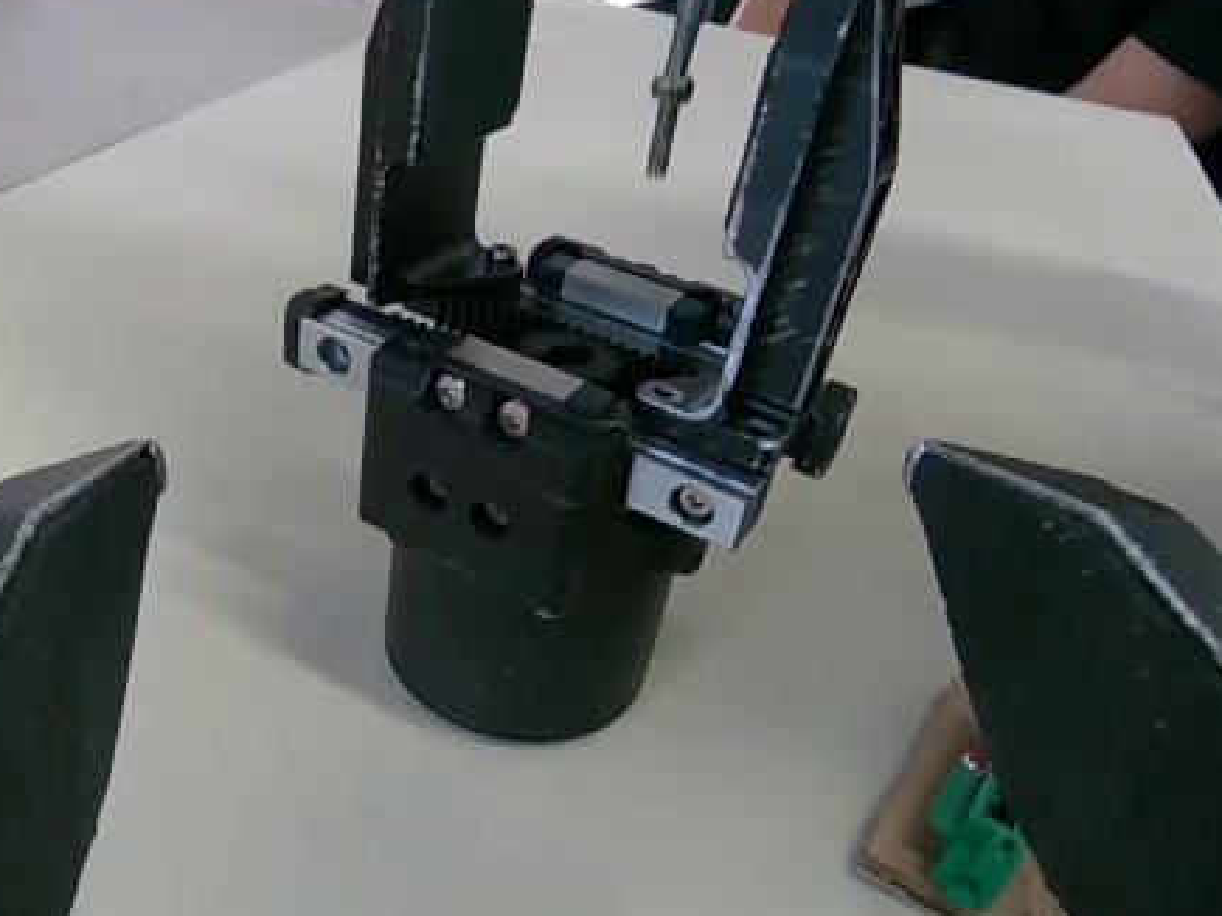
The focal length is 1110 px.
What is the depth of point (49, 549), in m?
0.076
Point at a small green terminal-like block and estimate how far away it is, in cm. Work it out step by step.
Location: (987, 849)
Edge pixels: (944, 784), (994, 900)
Size in pixels = √((994 − 944)² + (900 − 784)²) = 126 px
True size ≈ 1.8 cm
Depth = focal length × true size ÷ size in pixels = 1110 × 1.8 ÷ 126 = 15.9 cm
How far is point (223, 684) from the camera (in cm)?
18.6
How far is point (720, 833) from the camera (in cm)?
16.9
